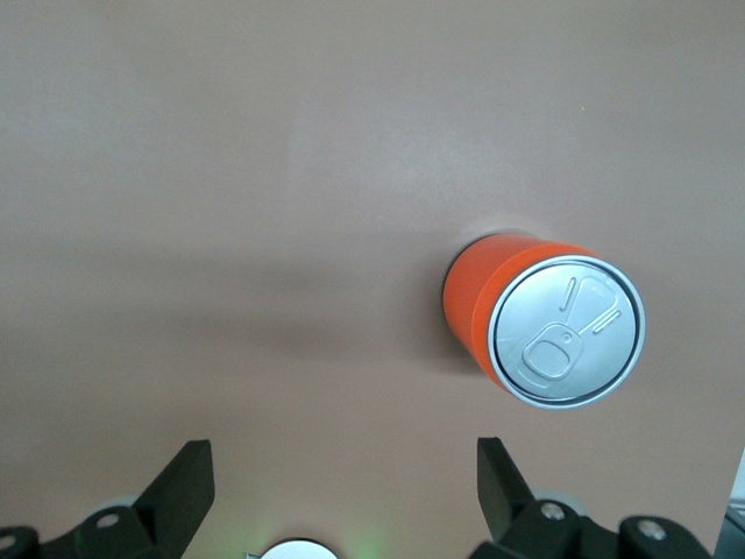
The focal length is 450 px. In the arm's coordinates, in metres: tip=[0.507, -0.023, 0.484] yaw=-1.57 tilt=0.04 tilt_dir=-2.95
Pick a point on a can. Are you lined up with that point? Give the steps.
Can: pixel (547, 315)
Spot straight below the gripper: (361, 269)
Offset right in the picture ≈ 0.193 m
Offset up in the picture ≈ -0.023 m
Picture right, in the arm's axes = (cos(yaw), sin(yaw)) = (cos(-1.57), sin(-1.57)) = (0.001, -1.000)
Picture up, in the arm's axes = (-sin(yaw), cos(yaw)) = (1.000, 0.001)
Move = offset right · picture right + offset up · picture up = 0.193 · (0.001, -1.000) + (-0.023) · (1.000, 0.001) = (-0.023, -0.193) m
Goal = tip + move = (0.507, -0.023) + (-0.023, -0.193) = (0.484, -0.216) m
Distance to move = √((-0.023)² + (-0.193)²) = 0.194 m
Lined up (within 0.02 m)? 0.194 ≥ 0.02, so no
